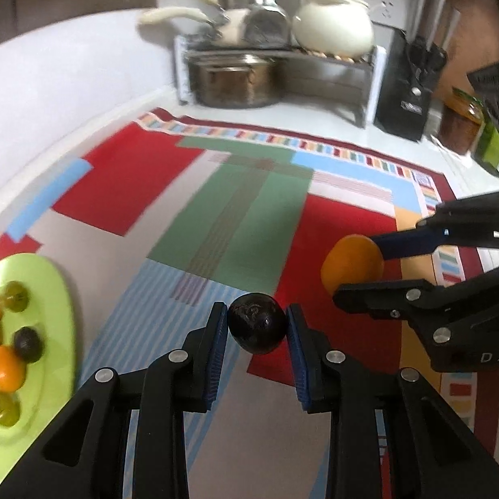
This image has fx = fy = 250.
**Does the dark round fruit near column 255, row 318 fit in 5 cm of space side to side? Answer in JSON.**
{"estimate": true}

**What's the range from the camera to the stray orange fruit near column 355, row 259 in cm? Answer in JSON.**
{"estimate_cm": 13.2}

